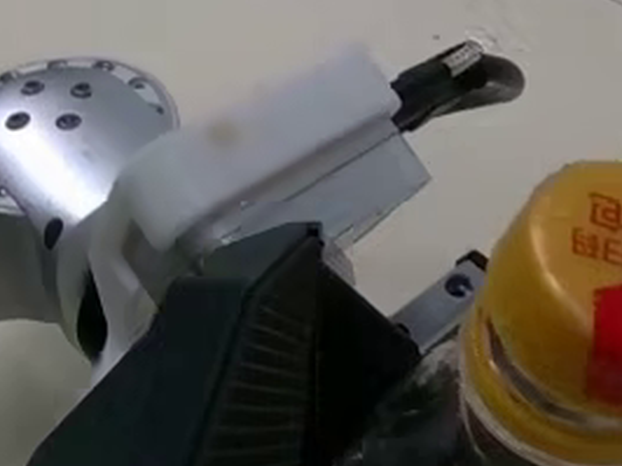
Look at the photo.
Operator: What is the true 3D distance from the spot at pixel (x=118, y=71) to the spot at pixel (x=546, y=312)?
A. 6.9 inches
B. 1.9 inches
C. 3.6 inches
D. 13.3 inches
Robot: A
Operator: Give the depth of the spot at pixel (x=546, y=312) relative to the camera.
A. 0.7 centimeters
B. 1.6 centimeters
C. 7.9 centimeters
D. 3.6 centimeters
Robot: C
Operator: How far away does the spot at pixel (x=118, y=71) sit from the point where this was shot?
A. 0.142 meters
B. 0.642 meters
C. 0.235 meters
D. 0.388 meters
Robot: C
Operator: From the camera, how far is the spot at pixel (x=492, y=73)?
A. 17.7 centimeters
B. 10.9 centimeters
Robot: A
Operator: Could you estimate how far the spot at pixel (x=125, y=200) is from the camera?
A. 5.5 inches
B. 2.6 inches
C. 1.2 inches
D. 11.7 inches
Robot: A
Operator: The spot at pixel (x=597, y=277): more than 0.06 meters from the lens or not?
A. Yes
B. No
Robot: A
